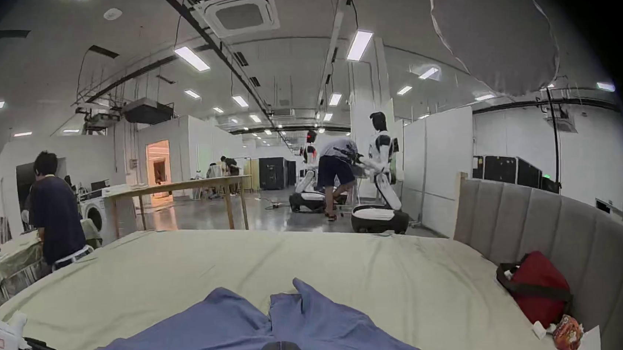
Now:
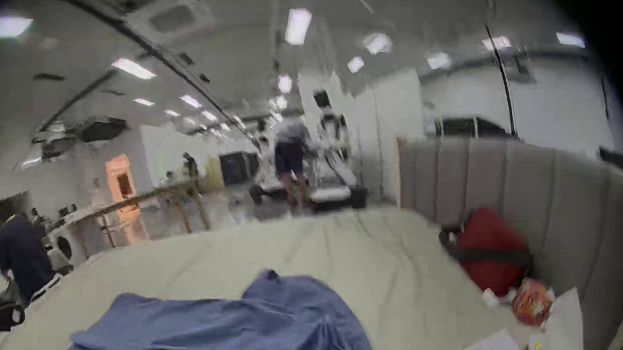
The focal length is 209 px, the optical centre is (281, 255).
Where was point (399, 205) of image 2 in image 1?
[451, 237]
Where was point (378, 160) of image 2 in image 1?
[421, 188]
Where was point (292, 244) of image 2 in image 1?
[367, 259]
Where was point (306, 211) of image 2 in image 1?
[345, 228]
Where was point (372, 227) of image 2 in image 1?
[433, 254]
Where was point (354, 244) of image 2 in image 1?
[425, 268]
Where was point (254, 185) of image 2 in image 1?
[295, 193]
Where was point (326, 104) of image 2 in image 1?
[382, 126]
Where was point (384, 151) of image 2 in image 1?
[428, 181]
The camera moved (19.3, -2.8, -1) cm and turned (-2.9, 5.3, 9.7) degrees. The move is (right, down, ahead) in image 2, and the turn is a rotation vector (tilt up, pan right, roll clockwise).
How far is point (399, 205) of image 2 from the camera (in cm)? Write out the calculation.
In image 1: (451, 237)
Lens distortion: too large to triangulate
Depth by eye ~ 99.1 cm
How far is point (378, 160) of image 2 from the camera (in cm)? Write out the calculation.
In image 1: (421, 188)
Lens distortion: too large to triangulate
Depth by eye ~ 285.8 cm
